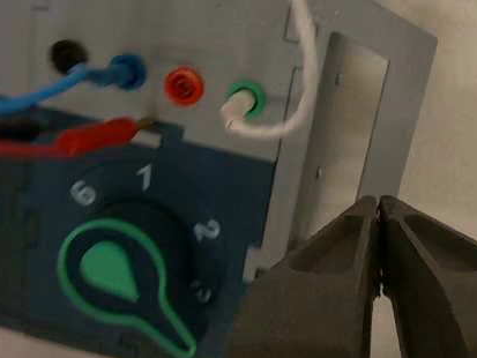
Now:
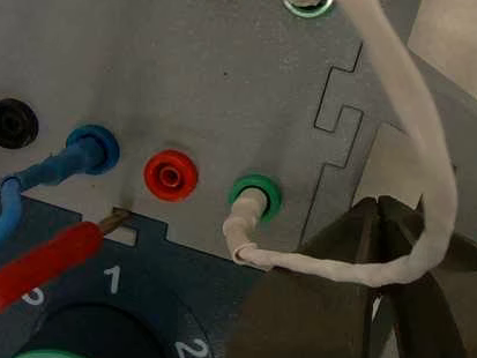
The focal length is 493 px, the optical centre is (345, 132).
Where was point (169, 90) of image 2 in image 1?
[180, 22]
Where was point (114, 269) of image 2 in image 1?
[146, 169]
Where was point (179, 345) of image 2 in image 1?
[198, 228]
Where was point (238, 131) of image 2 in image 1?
[231, 48]
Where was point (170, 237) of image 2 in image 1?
[186, 137]
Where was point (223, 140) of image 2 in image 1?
[220, 56]
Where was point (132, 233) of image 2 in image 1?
[158, 136]
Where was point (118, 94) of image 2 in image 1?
[144, 28]
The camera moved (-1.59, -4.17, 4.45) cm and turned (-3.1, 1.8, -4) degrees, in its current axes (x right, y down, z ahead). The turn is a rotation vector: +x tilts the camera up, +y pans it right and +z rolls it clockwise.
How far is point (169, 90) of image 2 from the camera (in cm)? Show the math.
In image 1: (180, 22)
Lens distortion: small
Corrected for the turn = (180, 22) rotated by (3.1, -1.8, 4) degrees = (169, -20)
Disparity in y = -20 - 90 = -110 px
Pixels from centre = -20 - 132 = -152 px
Depth = (focal length * move down - pixels from centre * move ahead) / disparity = (493 * (-4.17) - (-152) * 4.45) / (-110) = (-2055.81 - (-676.4)) / (-110) = -1379.41 / (-110) = 12.5 cm
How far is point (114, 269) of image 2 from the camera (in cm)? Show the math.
In image 1: (146, 169)
Lens distortion: small
Corrected for the turn = (146, 169) rotated by (3.1, -1.8, 4) degrees = (127, 128)
Disparity in y = 128 - 269 = -141 px
Pixels from centre = 128 - 132 = -4 px
Depth = (focal length * move down - pixels from centre * move ahead) / disparity = (493 * (-4.17) - (-4) * 4.45) / (-141) = (-2055.81 - (-17.8)) / (-141) = -2038.01 / (-141) = 14.5 cm
